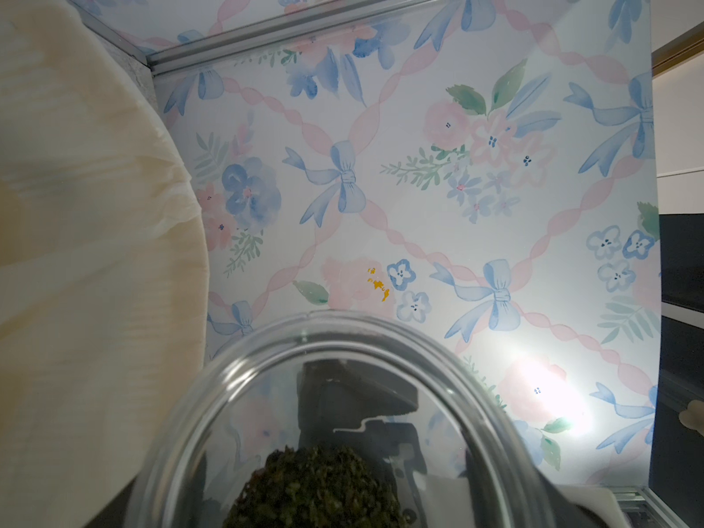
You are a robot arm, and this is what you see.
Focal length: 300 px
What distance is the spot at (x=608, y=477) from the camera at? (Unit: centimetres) 66.2
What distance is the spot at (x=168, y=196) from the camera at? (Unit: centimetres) 16.8
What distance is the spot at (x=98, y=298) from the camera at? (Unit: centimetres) 16.4
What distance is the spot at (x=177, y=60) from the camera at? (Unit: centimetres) 59.7
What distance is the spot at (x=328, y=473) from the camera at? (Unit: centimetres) 8.5
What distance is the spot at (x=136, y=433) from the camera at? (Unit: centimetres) 14.4
